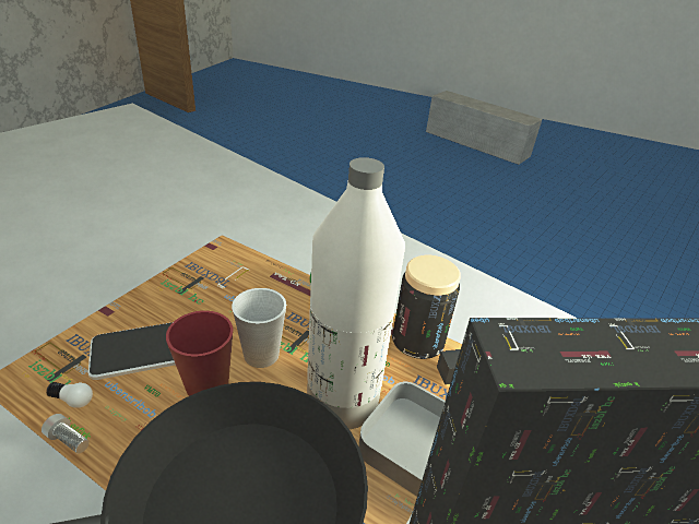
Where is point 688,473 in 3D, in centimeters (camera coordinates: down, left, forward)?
(13.6, -21.7, 31.8)

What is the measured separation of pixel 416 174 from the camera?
261.7 cm

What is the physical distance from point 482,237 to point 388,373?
1.620 m

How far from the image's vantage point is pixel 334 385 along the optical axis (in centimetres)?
52.9

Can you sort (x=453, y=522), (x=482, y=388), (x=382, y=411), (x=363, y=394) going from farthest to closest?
1. (x=382, y=411)
2. (x=363, y=394)
3. (x=453, y=522)
4. (x=482, y=388)

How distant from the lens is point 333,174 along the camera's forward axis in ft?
8.345

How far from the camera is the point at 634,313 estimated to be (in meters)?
1.808

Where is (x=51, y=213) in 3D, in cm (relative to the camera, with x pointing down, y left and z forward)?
(-8.7, 53.5, 89.1)

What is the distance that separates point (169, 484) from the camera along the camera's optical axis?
0.500 m

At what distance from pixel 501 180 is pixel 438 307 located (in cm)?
219.4

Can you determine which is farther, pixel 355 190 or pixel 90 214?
pixel 90 214

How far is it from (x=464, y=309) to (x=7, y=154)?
100.5 cm

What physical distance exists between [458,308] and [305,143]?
7.347 ft

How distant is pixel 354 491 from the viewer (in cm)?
48.1

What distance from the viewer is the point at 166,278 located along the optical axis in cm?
76.6

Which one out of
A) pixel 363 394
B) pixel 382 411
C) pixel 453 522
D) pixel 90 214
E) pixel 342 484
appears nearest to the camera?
pixel 453 522

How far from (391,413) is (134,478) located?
283 mm

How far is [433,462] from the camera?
1.219ft

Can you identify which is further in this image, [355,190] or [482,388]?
[355,190]

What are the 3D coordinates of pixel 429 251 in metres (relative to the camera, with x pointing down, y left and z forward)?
(-0.018, -0.143, 0.883)

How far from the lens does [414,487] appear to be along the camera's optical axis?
50.8cm

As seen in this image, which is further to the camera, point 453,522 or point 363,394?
point 363,394

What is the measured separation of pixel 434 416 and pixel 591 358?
344mm
